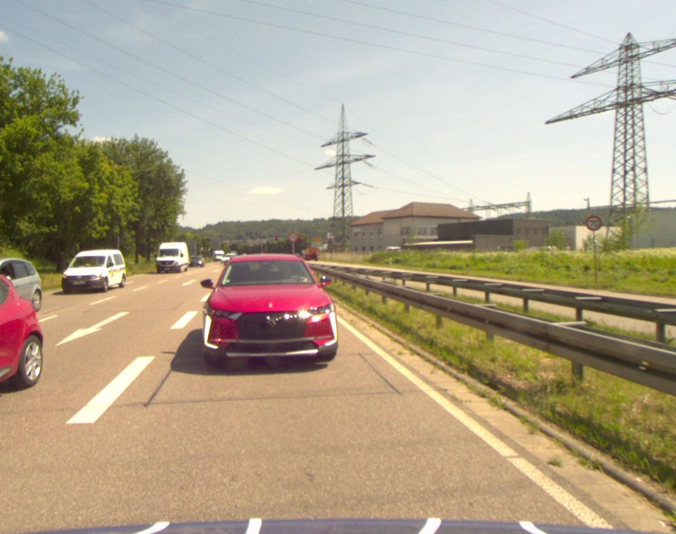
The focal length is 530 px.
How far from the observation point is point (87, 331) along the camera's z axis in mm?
10826

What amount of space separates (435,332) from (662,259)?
24.4 m

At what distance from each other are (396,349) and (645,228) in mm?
39919

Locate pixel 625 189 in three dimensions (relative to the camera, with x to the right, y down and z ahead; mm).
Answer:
(29532, -8250, 61521)

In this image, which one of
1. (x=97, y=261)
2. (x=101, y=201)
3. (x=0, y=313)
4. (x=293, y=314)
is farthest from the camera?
(x=101, y=201)

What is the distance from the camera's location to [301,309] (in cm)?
706

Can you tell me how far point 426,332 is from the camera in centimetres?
987

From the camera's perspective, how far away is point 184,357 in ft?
27.0

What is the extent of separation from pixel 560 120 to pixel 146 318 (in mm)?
63770

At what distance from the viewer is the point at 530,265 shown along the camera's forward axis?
37087 mm

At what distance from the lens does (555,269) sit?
123 ft

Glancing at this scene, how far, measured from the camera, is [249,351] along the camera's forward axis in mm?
6552

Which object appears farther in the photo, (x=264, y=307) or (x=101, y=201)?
(x=101, y=201)

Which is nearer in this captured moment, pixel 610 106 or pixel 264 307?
pixel 264 307

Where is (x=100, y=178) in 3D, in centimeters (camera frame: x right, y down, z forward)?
(-1524, -558, 3129)

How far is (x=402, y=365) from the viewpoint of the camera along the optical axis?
776 centimetres

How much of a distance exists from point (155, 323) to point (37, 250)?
50751 mm

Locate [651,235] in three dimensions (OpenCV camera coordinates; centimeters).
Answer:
(2186, -237, 4211)

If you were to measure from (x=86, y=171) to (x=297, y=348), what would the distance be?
1206 inches

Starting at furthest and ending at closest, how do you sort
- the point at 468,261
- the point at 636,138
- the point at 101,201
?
1. the point at 636,138
2. the point at 468,261
3. the point at 101,201

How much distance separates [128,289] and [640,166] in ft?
183

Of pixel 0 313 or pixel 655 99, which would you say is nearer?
pixel 0 313

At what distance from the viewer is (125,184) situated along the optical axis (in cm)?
4122
